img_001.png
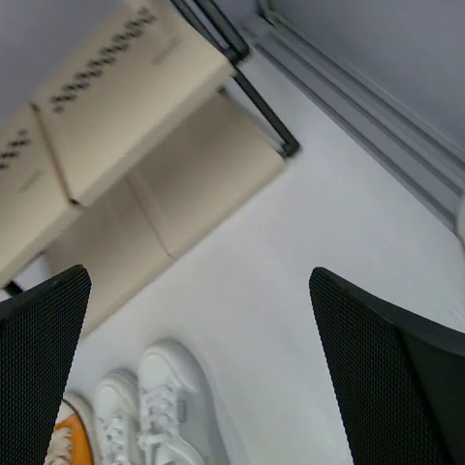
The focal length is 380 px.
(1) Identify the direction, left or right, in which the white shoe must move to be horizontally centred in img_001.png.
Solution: right
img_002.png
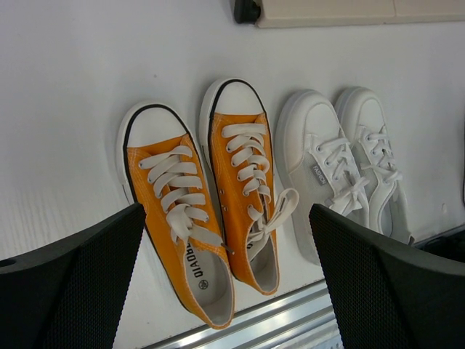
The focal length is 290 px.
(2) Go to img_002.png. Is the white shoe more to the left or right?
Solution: right
